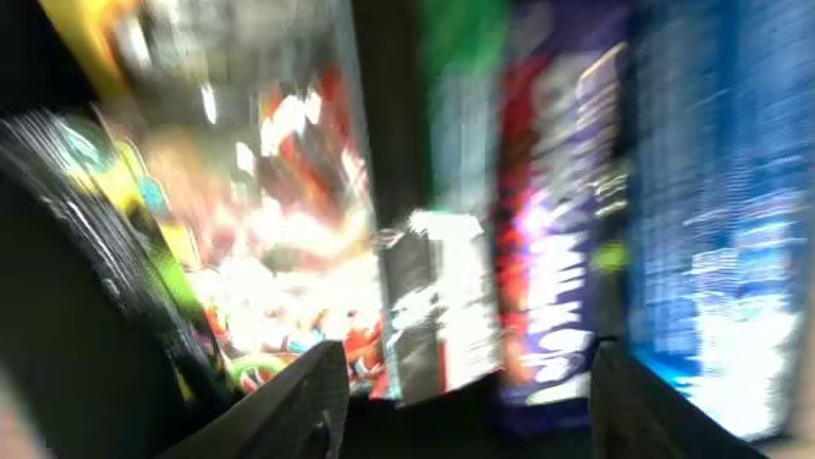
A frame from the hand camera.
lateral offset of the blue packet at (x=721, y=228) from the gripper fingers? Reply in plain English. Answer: 6.4 centimeters right to line up with the blue packet at (x=721, y=228).
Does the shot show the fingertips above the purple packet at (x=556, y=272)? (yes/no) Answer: No.
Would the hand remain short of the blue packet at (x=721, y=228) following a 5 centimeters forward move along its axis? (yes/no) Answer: no
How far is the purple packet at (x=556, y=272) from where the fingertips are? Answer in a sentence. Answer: I estimate 4.2 centimeters.
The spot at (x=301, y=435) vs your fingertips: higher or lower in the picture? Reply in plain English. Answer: In the picture, the spot at (x=301, y=435) appears lower than the fingertips.
